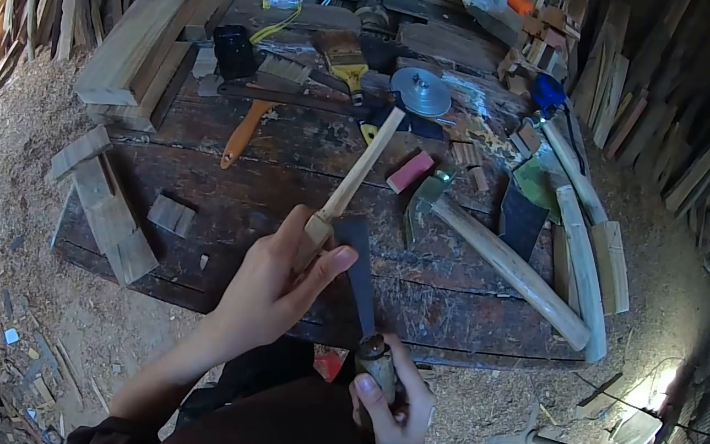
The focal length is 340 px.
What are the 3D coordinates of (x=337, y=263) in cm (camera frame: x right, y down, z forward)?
(-1.2, 3.0, 23.7)

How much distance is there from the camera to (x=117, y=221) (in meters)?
0.296

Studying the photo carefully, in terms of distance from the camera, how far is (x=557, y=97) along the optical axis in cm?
47.7

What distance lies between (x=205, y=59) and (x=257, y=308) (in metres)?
0.382

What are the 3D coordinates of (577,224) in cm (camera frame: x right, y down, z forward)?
(32.8, 0.7, 41.5)

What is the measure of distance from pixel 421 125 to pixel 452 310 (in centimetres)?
24.1

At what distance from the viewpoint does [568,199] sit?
42.8 centimetres

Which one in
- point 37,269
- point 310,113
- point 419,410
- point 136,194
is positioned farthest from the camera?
point 37,269

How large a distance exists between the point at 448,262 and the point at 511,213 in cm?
13.1

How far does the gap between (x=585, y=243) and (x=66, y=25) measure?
2354 millimetres

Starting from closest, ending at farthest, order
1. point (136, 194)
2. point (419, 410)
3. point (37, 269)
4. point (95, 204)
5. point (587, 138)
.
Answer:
point (419, 410) → point (95, 204) → point (136, 194) → point (37, 269) → point (587, 138)

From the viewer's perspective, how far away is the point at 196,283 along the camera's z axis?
0.335 metres

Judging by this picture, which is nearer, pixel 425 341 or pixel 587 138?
pixel 425 341

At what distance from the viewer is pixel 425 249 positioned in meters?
0.407

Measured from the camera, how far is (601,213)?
47.0cm

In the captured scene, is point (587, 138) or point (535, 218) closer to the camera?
point (535, 218)

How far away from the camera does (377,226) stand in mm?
401

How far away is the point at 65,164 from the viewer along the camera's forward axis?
0.275 metres

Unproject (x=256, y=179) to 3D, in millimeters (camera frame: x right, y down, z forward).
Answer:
(-116, -50, 384)

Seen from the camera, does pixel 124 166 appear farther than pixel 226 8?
No

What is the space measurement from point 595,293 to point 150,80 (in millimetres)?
681

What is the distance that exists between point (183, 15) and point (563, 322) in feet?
2.236

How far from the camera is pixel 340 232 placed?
0.246 meters
